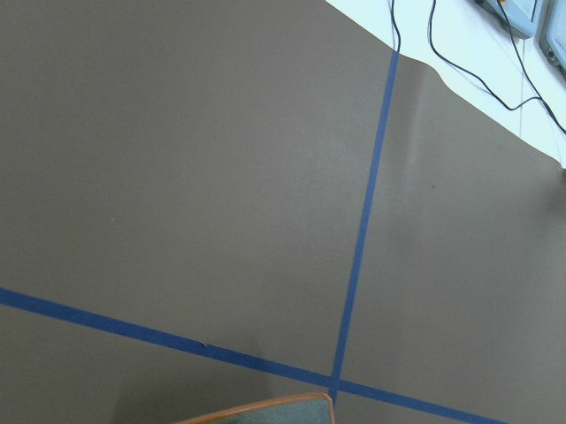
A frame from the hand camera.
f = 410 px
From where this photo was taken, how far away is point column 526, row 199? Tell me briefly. Point column 526, row 199 is at a depth of 59.1 cm.
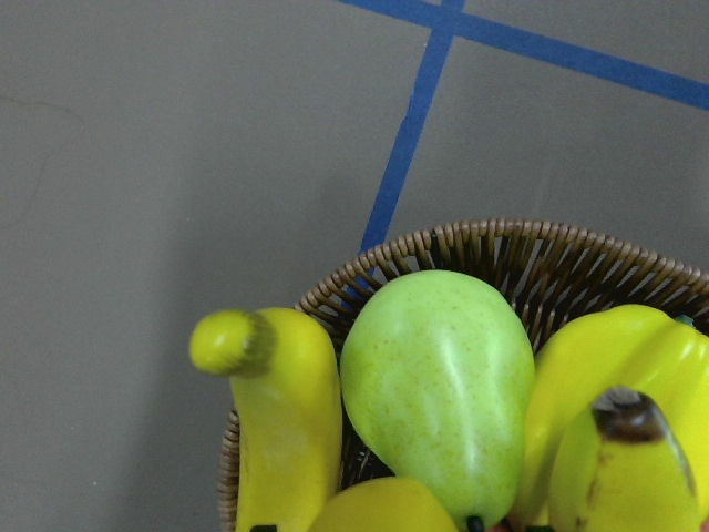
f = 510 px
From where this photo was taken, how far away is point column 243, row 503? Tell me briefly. Point column 243, row 503 is at a depth of 19.0 cm.
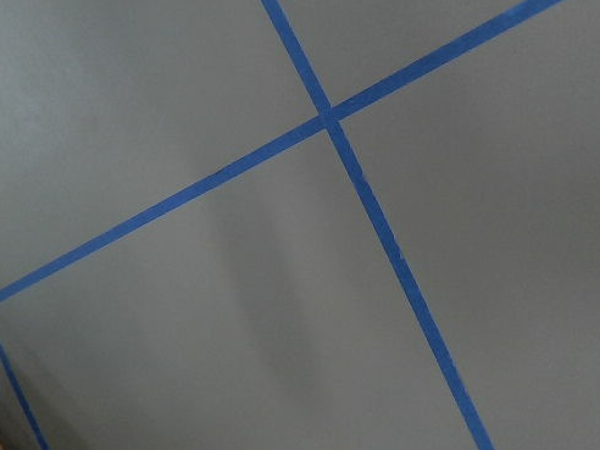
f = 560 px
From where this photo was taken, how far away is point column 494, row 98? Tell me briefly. Point column 494, row 98 is at a depth of 33.5 cm.
